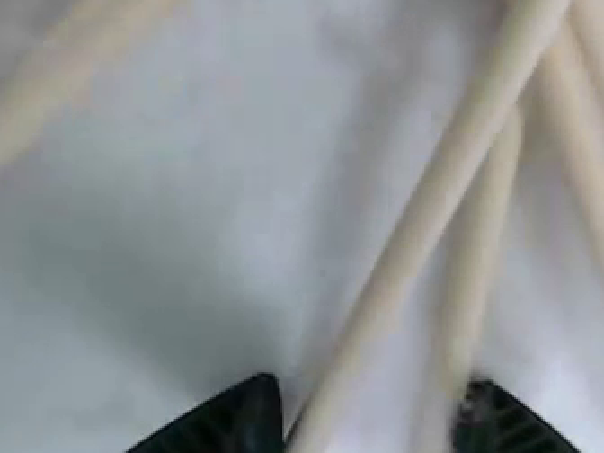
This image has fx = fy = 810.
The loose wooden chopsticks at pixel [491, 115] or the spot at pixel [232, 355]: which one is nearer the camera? loose wooden chopsticks at pixel [491, 115]
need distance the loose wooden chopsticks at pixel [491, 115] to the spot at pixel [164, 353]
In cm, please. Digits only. 6.2
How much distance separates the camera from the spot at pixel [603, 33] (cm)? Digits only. 10.9
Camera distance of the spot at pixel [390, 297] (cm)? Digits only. 12.2
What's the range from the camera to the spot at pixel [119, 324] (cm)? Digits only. 12.8
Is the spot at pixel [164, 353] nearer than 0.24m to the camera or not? Yes
